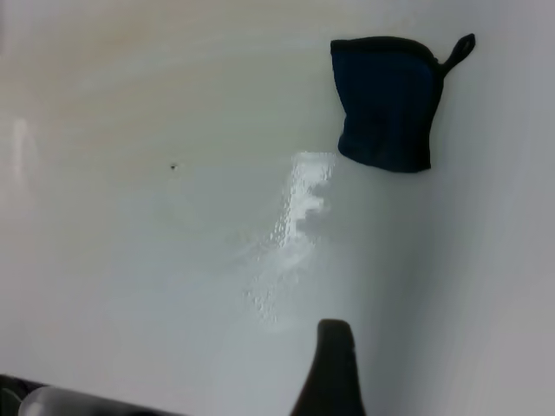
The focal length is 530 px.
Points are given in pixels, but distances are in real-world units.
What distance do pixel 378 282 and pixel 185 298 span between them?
18.8 cm

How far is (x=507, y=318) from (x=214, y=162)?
313mm

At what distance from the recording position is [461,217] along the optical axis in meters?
0.497

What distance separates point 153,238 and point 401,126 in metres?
0.258

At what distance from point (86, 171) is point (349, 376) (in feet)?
1.528

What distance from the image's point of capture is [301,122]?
0.500 metres

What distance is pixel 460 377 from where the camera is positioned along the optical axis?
50.5 cm

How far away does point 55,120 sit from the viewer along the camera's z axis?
51.4 centimetres

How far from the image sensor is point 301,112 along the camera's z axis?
1.638 ft

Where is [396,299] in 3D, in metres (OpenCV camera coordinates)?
(0.118, 0.083, 0.504)

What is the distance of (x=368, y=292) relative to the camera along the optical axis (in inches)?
19.90

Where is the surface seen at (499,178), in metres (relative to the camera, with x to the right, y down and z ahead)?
(0.209, -0.031, 0.492)

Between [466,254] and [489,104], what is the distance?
0.460 feet

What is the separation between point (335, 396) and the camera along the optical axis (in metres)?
0.091

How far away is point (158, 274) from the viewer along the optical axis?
516mm

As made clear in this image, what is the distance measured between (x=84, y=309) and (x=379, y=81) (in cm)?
35.7

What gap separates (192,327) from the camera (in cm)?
51.7

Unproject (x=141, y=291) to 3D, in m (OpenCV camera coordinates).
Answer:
(-0.128, 0.078, 0.518)
